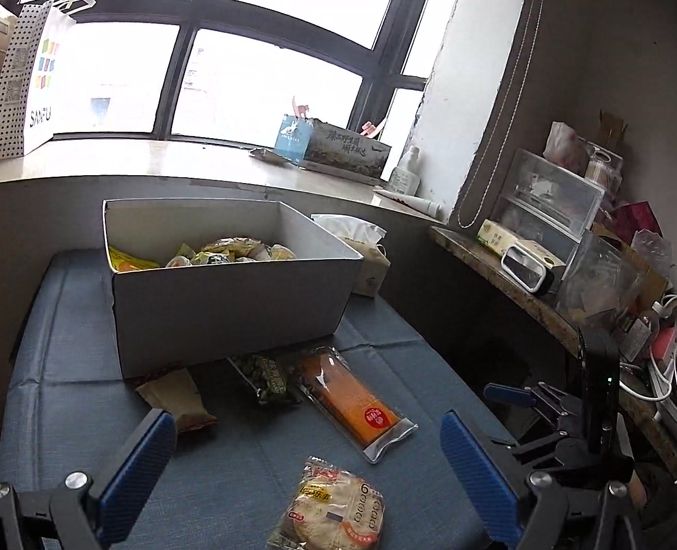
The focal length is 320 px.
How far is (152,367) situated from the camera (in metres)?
0.269

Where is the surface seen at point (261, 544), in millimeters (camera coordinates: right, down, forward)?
(-53, 195, 168)

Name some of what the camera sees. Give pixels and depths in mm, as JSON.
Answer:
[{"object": "brown packet", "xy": [176, 395], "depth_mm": 245}]

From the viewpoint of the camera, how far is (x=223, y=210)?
46.0 centimetres

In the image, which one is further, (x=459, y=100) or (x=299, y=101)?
(x=299, y=101)

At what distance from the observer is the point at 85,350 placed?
25.8 cm

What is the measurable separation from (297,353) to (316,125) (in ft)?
2.358

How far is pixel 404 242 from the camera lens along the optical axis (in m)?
0.834

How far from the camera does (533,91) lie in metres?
0.719

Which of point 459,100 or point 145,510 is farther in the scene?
point 459,100

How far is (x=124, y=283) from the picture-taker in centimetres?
21.5

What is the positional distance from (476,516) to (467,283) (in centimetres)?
95.7

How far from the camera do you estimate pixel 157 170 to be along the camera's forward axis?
49.0 cm

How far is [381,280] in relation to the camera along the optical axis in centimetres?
57.8

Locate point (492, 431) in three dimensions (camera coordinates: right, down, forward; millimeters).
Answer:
(219, 206, 367)

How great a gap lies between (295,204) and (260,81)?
0.668m

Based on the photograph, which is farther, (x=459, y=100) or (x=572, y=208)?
(x=459, y=100)

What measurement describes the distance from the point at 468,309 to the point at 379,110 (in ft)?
2.865
